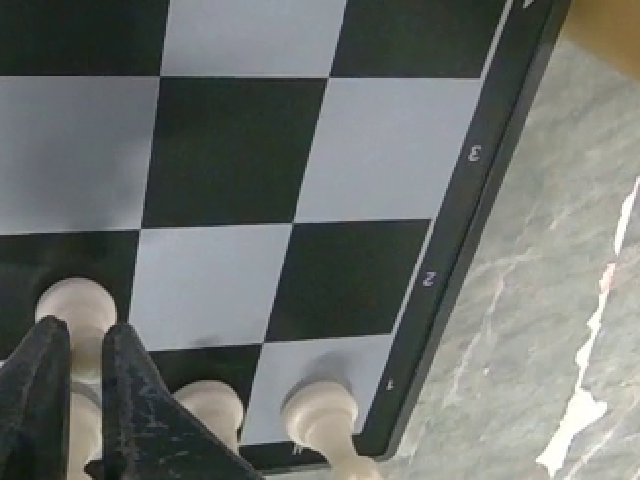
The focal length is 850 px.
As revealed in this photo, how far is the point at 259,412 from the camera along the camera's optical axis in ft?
0.663

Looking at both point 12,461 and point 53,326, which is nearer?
point 12,461

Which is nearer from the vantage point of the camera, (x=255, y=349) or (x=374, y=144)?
(x=374, y=144)

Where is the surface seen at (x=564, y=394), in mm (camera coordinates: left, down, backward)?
(-70, 46, -273)

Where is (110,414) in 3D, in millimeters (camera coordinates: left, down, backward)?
(25, 21, -98)

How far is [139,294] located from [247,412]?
0.048 metres

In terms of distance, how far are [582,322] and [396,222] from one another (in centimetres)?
9.4

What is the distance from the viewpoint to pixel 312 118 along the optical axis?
16.0cm

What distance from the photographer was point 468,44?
0.541ft

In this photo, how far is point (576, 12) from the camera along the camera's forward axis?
17.2 cm

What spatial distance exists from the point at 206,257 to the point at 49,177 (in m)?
0.038

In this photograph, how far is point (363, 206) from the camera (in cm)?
17.7

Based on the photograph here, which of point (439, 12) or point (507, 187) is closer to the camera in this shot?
point (439, 12)

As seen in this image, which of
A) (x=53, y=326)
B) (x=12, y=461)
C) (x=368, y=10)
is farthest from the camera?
(x=368, y=10)

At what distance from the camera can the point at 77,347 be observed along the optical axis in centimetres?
16.2

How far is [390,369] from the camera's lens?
8.30 inches

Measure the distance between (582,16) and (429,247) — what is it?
2.13 inches

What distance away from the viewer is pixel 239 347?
0.614 ft

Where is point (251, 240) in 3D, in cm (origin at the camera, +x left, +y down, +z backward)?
(1.4, 0.0, -17.1)

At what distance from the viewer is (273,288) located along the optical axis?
181 mm

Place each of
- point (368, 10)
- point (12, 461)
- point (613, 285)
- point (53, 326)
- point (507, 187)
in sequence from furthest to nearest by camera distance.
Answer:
point (613, 285)
point (507, 187)
point (368, 10)
point (53, 326)
point (12, 461)

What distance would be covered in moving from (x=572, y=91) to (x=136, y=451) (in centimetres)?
15.0

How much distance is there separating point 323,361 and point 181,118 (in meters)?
0.076
